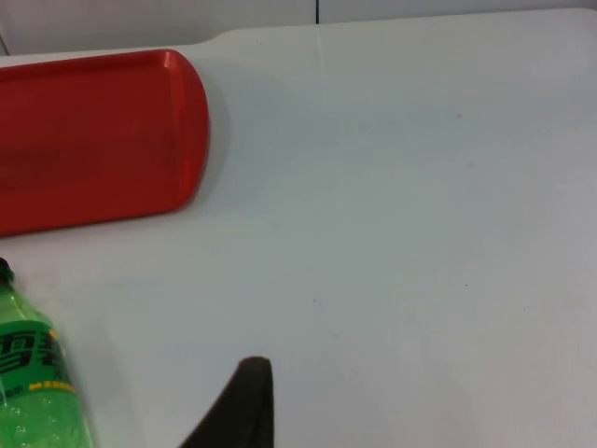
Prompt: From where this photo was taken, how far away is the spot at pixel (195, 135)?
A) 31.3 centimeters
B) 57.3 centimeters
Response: B) 57.3 centimeters

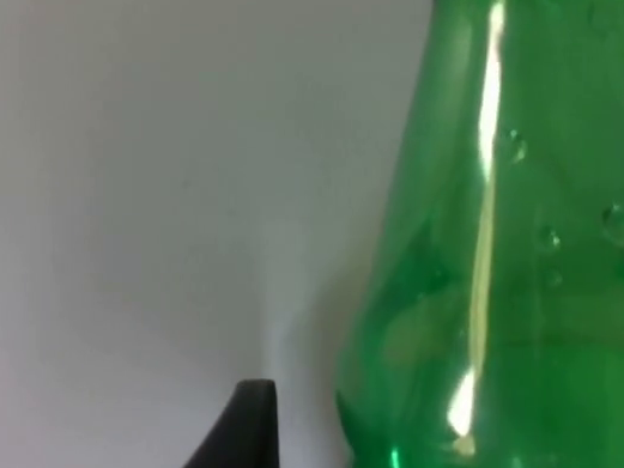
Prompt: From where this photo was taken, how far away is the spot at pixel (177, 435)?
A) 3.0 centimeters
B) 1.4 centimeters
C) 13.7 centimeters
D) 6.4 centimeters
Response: C) 13.7 centimeters

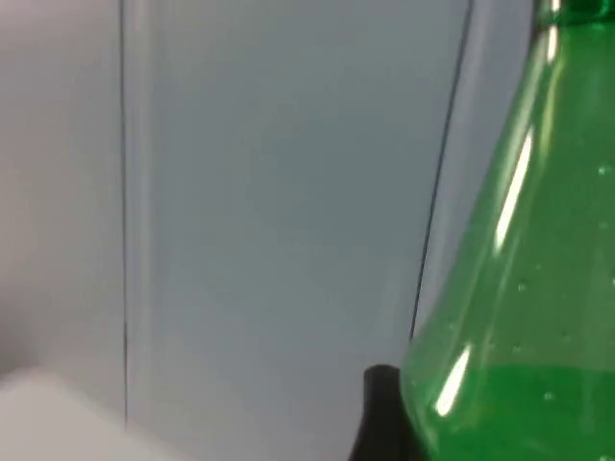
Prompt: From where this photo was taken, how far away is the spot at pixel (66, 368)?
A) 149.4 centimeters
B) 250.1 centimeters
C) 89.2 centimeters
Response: C) 89.2 centimeters

